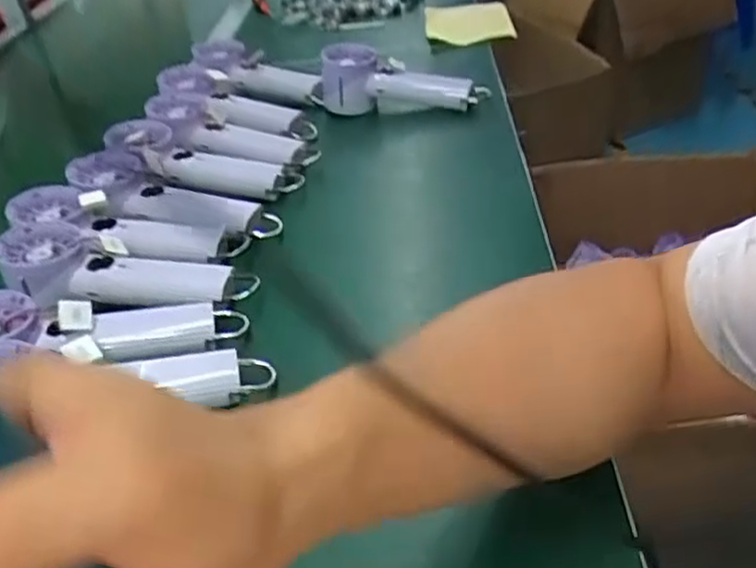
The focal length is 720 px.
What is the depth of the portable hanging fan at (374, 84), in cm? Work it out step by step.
Edge pixels: (321, 89), (487, 89)
Physical size ~ 19.1 cm
Apparent size = 487 - 321 = 166 px
Depth = focal length * physical size / apparent size = 720 * 19.1 / 166 = 82.8 cm
